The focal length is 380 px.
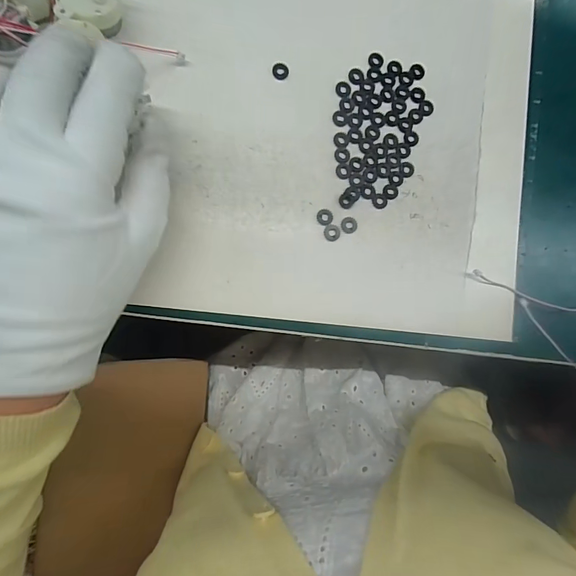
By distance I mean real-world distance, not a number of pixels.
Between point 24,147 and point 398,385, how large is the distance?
32.8 centimetres

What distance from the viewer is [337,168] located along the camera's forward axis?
252mm

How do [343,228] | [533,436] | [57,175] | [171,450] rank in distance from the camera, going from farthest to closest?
[533,436] > [171,450] > [343,228] > [57,175]

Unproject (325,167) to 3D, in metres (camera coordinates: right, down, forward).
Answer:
(0.026, -0.080, 0.253)

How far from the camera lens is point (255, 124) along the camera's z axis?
0.250m

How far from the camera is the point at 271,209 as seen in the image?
0.246 metres

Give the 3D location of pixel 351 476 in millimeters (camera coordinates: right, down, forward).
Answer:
(46, 132, 267)

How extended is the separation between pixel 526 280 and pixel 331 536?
21.1cm

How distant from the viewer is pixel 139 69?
19.3 centimetres

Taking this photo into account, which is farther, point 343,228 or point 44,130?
point 343,228

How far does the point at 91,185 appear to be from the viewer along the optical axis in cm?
16.4

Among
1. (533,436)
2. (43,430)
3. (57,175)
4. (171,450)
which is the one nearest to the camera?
(57,175)

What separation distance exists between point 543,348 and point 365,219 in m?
0.147

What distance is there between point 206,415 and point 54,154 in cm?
28.6

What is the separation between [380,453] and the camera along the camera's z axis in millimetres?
272

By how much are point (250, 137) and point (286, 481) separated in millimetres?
237

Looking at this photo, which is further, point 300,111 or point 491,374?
point 491,374

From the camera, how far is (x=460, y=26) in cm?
26.5

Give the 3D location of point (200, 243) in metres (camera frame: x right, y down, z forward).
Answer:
(-0.053, -0.027, 0.239)

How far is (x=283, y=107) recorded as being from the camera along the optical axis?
0.252 m

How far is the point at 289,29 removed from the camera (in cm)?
25.2

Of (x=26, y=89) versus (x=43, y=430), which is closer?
(x=26, y=89)

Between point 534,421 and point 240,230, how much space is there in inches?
37.63
